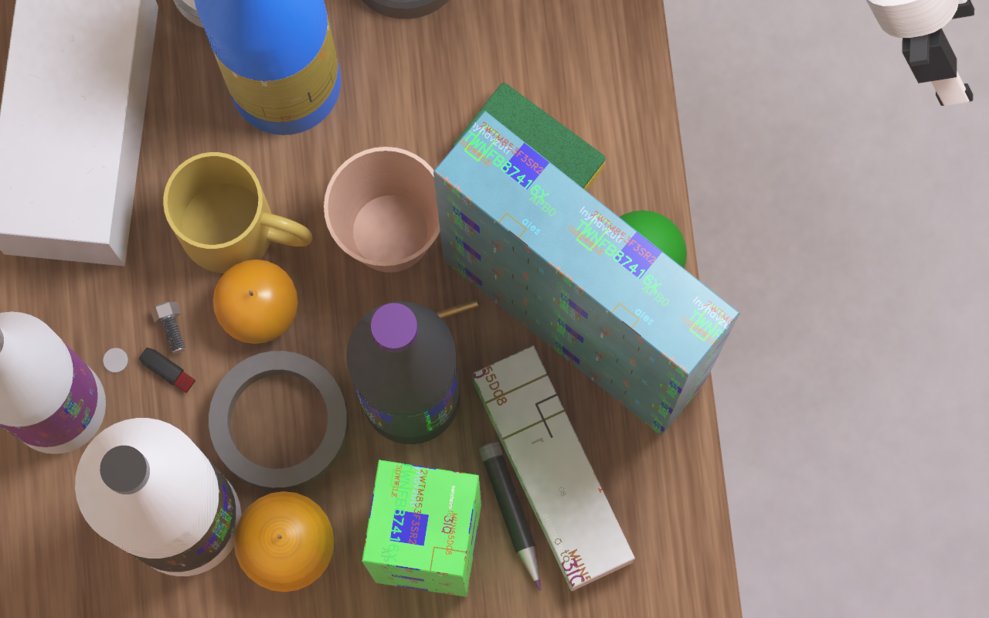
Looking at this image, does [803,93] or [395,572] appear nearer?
[395,572]

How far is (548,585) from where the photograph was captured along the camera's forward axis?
1916mm

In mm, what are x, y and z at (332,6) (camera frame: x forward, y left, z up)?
(2001, 128, 239)

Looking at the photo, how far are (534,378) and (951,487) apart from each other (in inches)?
34.19

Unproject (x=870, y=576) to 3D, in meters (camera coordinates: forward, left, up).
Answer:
(2.623, -0.389, -0.277)

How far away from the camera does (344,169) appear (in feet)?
6.18

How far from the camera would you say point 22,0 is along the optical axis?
1916 mm

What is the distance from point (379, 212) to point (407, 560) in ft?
1.13

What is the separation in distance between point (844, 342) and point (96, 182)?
103.2 cm

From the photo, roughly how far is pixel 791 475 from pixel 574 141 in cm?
79.7

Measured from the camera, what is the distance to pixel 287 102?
1891mm

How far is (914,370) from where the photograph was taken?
2662 millimetres

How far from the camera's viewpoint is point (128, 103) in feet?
6.26

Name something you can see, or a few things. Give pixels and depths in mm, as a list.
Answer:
- cup [383,208]: 1966 mm
- mug [224,213]: 1966 mm

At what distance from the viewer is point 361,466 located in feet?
6.34

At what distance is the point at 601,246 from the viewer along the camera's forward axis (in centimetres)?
166.5

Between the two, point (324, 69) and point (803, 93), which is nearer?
point (324, 69)
